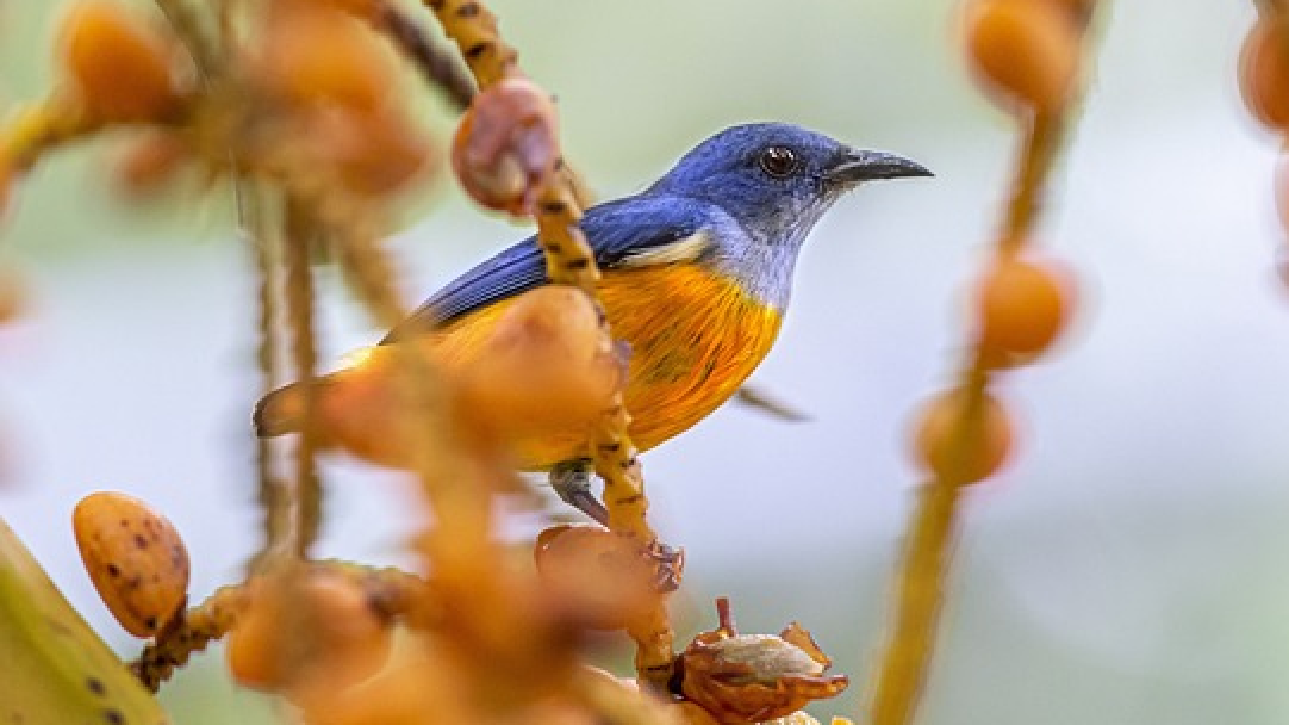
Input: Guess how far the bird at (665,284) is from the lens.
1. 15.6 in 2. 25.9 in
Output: 1. 15.6 in
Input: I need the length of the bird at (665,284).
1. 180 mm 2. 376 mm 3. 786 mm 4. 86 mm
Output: 4. 86 mm
